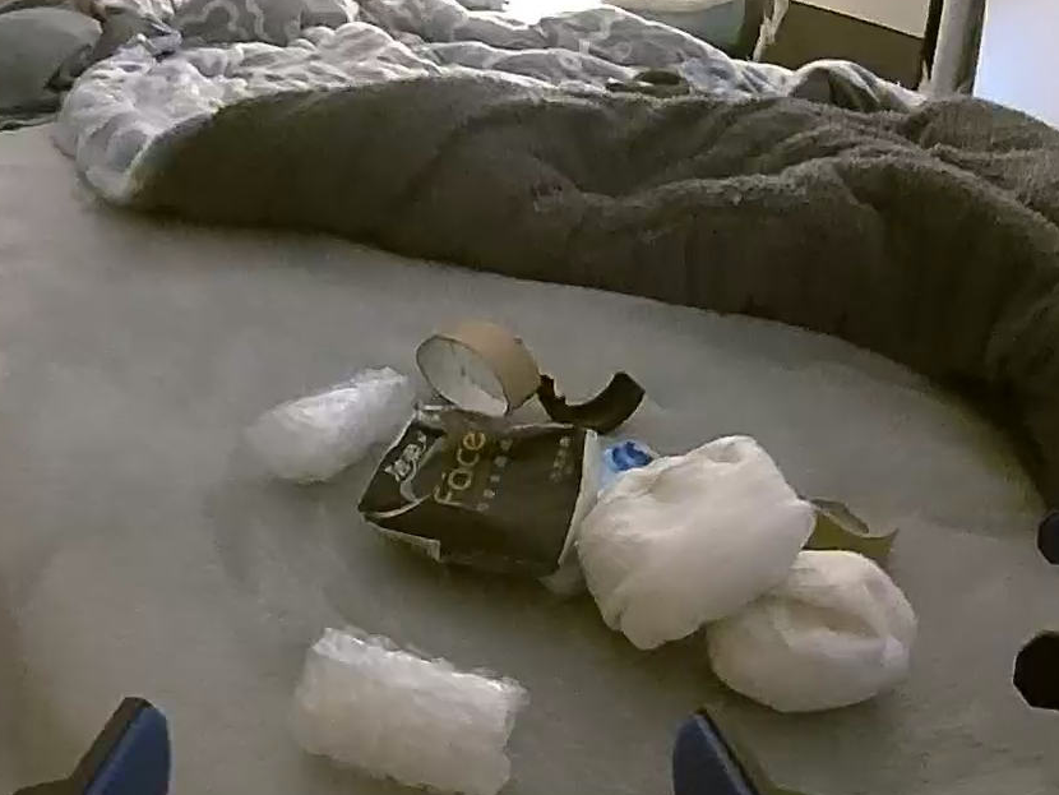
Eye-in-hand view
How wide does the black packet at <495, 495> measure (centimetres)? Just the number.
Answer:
7.5
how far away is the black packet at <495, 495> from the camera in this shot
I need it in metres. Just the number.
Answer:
0.261
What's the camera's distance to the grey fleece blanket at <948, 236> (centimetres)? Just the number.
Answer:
34.2
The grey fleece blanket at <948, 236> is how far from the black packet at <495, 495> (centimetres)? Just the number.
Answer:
31.5
